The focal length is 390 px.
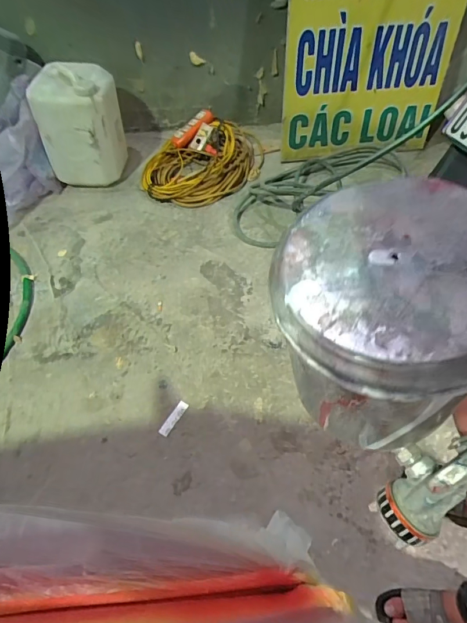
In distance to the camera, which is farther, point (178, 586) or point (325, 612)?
point (325, 612)

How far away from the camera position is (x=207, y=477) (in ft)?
3.110

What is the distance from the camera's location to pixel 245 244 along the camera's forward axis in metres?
1.334

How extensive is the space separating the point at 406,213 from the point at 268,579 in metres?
0.241

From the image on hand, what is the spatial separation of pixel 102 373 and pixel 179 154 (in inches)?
34.91

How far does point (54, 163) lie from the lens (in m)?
1.401

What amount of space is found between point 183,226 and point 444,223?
1.314 meters

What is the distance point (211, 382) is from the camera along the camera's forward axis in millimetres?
1082

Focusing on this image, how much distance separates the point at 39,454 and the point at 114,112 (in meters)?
1.110

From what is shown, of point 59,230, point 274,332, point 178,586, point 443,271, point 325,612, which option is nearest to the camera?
point 443,271

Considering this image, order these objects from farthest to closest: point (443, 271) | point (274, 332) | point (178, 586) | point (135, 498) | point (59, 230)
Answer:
point (59, 230) → point (274, 332) → point (135, 498) → point (178, 586) → point (443, 271)

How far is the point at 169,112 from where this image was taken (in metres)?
1.616

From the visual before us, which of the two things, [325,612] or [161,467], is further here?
[161,467]

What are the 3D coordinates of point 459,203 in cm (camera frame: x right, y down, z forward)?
(7.4, -3.5, 12.9)

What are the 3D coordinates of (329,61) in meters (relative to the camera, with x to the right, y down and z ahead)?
(0.325, -0.845, 1.328)

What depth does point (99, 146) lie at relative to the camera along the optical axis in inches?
52.22

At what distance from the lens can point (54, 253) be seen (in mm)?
1311

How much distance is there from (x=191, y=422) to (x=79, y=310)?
0.507 metres

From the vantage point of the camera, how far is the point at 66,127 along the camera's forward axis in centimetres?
126.9

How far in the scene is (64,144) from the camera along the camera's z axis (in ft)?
4.354

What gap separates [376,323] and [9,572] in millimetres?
208

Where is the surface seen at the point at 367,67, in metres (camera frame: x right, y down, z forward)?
(0.466, -0.847, 1.367)

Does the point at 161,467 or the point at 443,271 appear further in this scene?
the point at 161,467
